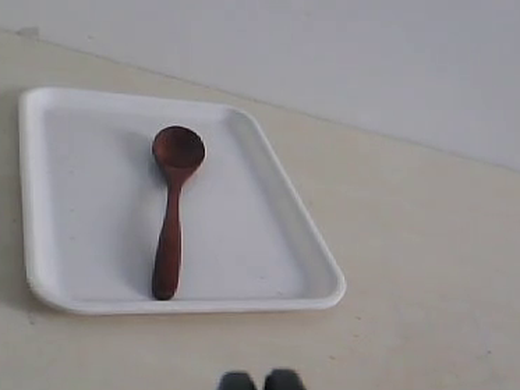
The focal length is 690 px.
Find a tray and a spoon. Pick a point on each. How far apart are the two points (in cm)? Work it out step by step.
Tray: at (94, 190), depth ≈ 47.7 cm
Spoon: at (177, 148), depth ≈ 52.6 cm
Offset across the image ≈ 6.3 cm
Depth offset = 52.6 − 47.7 = 4.9 cm
Straight-line distance = √(offset across the image² + depth offset²) = √(6.3² + 4.9²) = 8.0 cm
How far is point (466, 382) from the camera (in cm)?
42.1
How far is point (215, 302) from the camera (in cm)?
40.3
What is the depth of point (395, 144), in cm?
67.9
